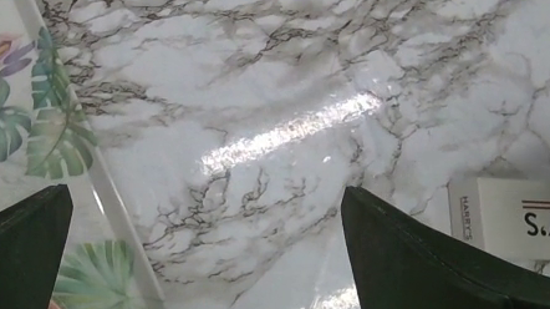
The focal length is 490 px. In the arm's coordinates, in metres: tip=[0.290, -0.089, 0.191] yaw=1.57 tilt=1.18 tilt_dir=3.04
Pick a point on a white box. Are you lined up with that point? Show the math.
White box: at (514, 218)
Where the gripper would land if it went straight down: (154, 242)
Offset right in the image ≈ 0.248 m
Offset up in the image ≈ 0.017 m
Image right, in the arm's axes = (cos(yaw), sin(yaw)) = (cos(1.57), sin(1.57)) = (0.001, 1.000)
Image up, in the arm's axes = (-sin(yaw), cos(yaw)) = (-1.000, 0.001)
Move = offset right × image right + offset up × image up = 0.248 × (0.001, 1.000) + 0.017 × (-1.000, 0.001) = (-0.017, 0.248) m
New position = tip + move = (0.290, -0.089) + (-0.017, 0.248) = (0.273, 0.159) m
Length of the move = √((-0.017)² + 0.248²) = 0.249 m
Lined up (within 0.02 m)? 0.249 ≥ 0.02, so no
